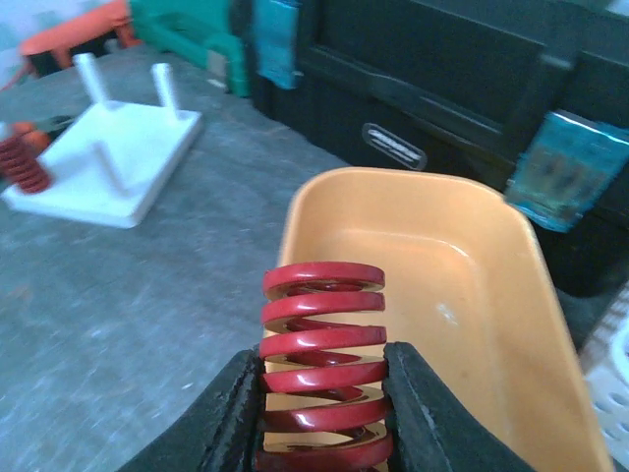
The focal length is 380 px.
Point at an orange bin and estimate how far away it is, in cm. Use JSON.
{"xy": [472, 285], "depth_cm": 29.8}
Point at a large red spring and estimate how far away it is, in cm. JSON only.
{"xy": [325, 334], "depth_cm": 8.4}
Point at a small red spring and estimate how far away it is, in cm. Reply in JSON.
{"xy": [22, 162], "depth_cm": 30.8}
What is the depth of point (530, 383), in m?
0.23
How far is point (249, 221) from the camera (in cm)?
33.7
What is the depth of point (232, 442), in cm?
6.4
